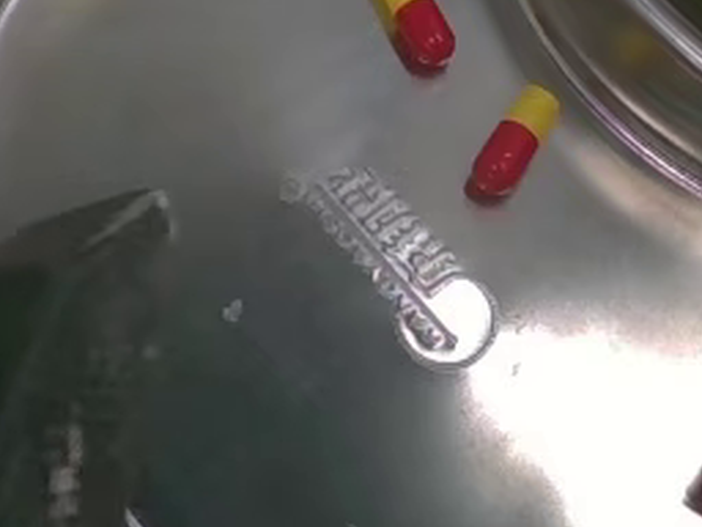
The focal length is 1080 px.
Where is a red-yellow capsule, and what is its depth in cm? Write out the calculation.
Position in the image: (530, 122)
Opposite edges: (480, 198), (546, 90)
Apparent span = √((546 - 480)² + (198 - 90)²) = 127 px
Real span ≈ 2.1 cm
Depth = focal length · real span / apparent span = 1080 · 2.1 / 127 = 17.9 cm
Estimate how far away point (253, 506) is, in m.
0.147
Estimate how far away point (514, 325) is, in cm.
16.1
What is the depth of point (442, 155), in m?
0.172
